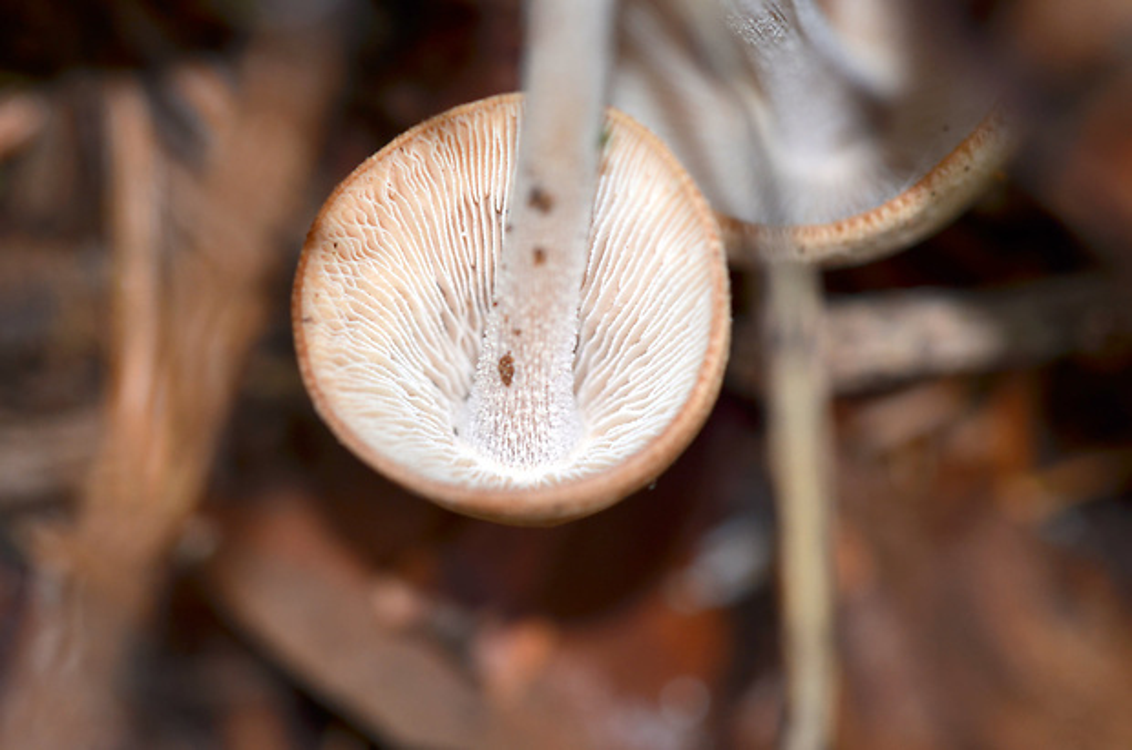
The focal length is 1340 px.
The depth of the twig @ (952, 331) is 9.9 cm.
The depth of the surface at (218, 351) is 9.6 cm.
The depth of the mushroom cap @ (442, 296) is 7.3 cm.
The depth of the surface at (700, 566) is 10.0 cm.
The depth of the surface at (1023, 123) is 6.9 cm.
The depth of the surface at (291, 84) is 10.1 cm.
